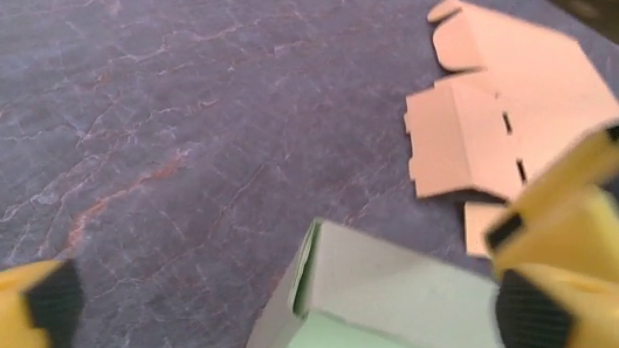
**Question:** How far would my fingertips travel in a straight line to get to the orange blank located at (500,113)?
**Answer:** 32.1 cm

**Question:** Does the direction the gripper faces take it within 3.5 cm of the green box located at (383,312)?
**Answer:** nope

**Question:** Along the approach direction, how far must the gripper still advance to reach the green box located at (383,312)?
**Answer:** 3.6 cm

